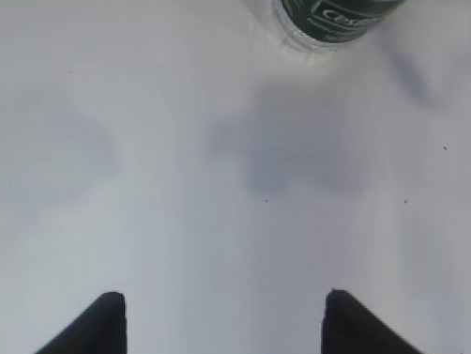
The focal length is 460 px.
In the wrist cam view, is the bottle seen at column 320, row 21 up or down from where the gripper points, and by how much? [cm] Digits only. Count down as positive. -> -7.4
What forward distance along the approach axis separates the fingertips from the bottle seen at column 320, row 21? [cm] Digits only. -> 13.6
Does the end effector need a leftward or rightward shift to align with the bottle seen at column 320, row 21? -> right
